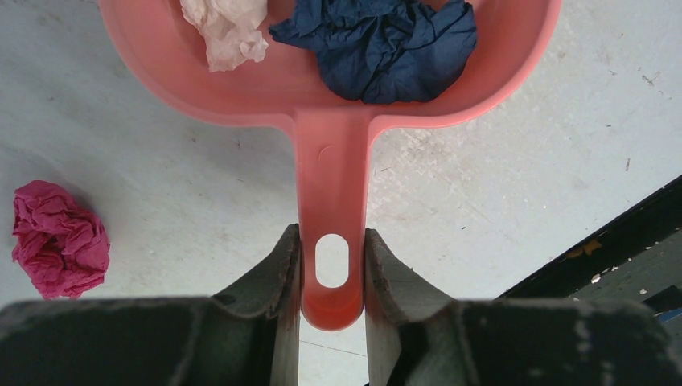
the spot at (362, 146)-the spot at (125, 127) closer to camera: the spot at (362, 146)
depth at the spot at (618, 206): 17.7 cm
the spot at (457, 75) depth from viewpoint: 12.4 cm
farthest of the spot at (135, 45) and the spot at (654, 201): the spot at (654, 201)
